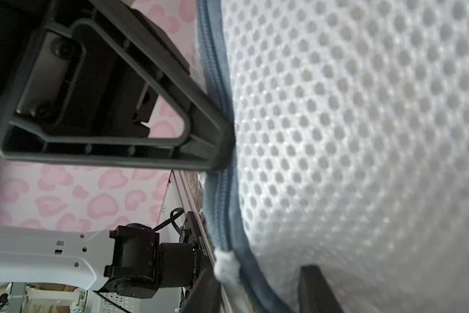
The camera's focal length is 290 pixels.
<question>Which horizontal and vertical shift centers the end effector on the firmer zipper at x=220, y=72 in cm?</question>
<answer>Adjust 1.1 cm to the left and 6.0 cm up.</answer>
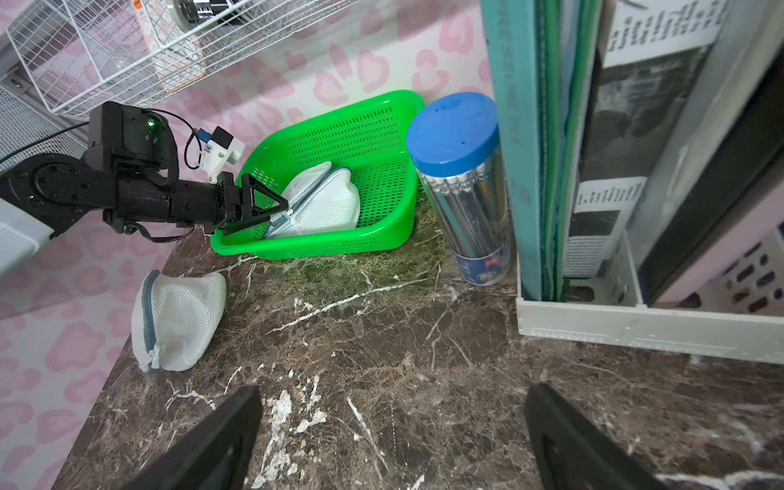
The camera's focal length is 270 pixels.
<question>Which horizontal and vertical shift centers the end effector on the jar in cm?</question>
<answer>Adjust 5.5 cm to the right and 3.0 cm up.</answer>
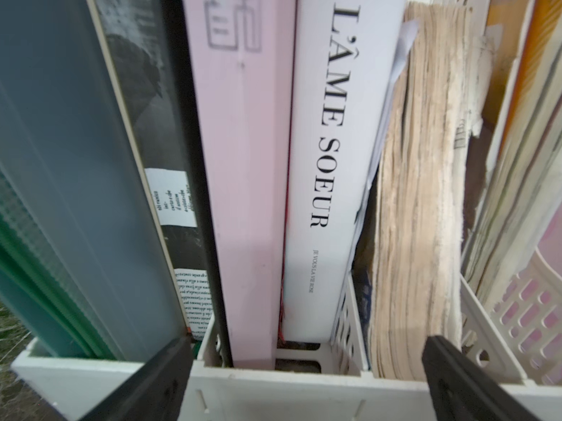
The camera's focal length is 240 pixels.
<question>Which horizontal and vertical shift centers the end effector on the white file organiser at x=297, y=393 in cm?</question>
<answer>Adjust 0.4 cm to the left and 3.7 cm down.</answer>
